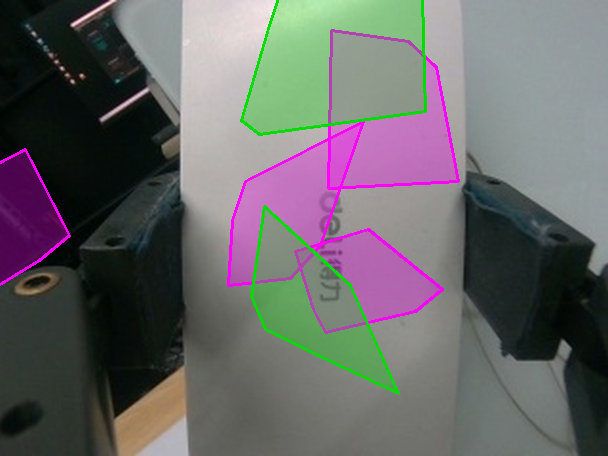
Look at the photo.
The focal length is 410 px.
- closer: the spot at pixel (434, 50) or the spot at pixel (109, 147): the spot at pixel (434, 50)
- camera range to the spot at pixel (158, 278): 0.083 meters
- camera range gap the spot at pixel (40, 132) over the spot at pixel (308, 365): 1.445 meters
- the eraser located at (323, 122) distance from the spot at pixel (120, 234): 0.051 meters
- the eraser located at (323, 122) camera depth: 0.097 meters
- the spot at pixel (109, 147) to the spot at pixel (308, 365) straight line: 1.693 meters
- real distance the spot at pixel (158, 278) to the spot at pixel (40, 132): 1.792 meters
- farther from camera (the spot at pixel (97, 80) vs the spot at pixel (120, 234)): the spot at pixel (97, 80)
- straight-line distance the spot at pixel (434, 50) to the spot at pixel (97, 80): 1.529 meters
